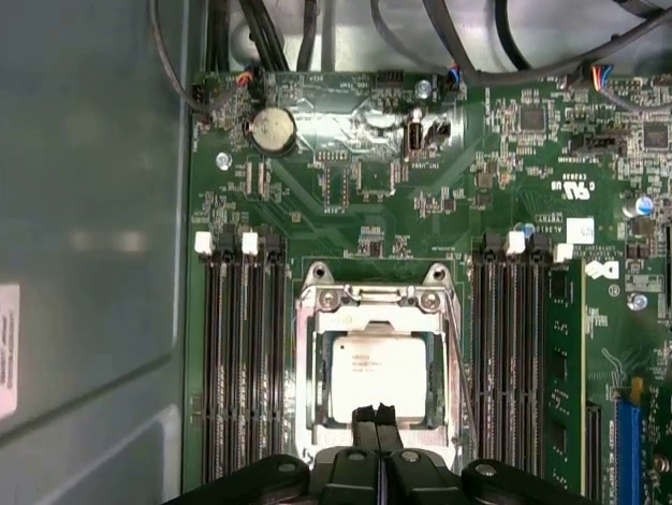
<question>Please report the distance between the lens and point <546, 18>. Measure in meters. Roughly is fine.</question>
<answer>0.22 m.</answer>
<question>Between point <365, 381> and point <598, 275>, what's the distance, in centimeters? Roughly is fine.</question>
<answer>12 cm.</answer>
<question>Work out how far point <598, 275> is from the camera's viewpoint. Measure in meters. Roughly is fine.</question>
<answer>0.20 m.</answer>
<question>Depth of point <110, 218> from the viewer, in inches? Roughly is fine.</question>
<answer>5 in.</answer>
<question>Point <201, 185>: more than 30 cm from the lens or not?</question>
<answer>Nope.</answer>
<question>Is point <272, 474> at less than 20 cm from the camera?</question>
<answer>Yep.</answer>
